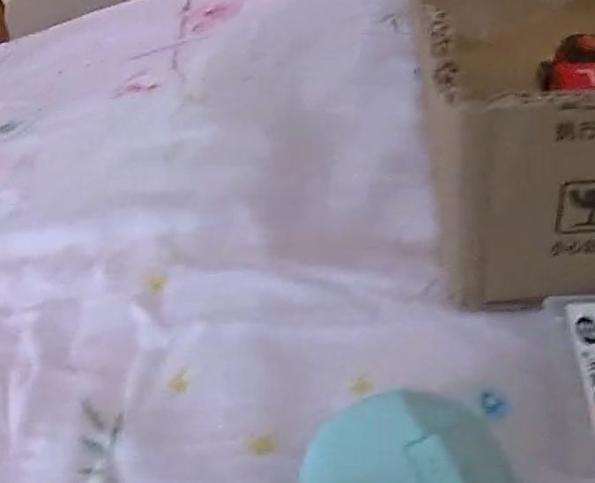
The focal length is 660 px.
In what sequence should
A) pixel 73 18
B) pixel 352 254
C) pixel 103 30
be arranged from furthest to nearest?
pixel 73 18, pixel 103 30, pixel 352 254

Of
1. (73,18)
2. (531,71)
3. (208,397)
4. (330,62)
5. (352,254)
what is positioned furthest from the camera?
(73,18)

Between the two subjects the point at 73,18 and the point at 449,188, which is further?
the point at 73,18

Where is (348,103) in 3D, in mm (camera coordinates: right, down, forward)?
(21, -60, 281)

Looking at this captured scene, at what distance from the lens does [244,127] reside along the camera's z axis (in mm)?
278

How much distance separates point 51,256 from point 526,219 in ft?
0.569

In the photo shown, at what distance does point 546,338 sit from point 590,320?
1.5cm

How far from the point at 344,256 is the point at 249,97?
113 mm

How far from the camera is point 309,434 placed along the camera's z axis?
0.173m

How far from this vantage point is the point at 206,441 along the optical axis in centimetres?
17.6

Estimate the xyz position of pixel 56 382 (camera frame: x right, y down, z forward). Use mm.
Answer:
(-78, 42, 198)

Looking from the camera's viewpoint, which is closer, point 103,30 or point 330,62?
point 330,62

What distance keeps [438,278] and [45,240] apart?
154 mm

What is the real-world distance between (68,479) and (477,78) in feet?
0.687

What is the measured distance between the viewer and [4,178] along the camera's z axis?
29.2 centimetres

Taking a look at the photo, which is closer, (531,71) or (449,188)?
(449,188)

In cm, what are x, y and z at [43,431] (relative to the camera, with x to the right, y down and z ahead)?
(-8.0, 5.4, 18.6)

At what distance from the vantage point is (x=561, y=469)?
0.504ft

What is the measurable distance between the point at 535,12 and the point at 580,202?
161mm

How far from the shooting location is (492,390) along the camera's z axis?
175mm

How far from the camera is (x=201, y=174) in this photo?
0.259m

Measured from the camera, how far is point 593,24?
0.292 metres

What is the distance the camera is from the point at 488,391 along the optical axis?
0.174m
